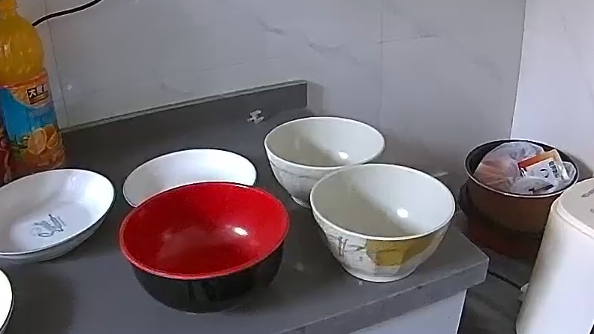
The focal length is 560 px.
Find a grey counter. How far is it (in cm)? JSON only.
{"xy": [96, 319], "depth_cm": 54.8}
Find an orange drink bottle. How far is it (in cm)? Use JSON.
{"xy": [25, 86], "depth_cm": 71.7}
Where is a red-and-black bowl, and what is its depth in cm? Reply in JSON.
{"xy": [205, 245], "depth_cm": 59.8}
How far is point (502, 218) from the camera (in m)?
0.944
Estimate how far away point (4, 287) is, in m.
0.548
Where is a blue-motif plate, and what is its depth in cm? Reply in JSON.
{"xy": [40, 214], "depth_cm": 72.1}
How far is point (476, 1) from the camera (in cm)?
100.8
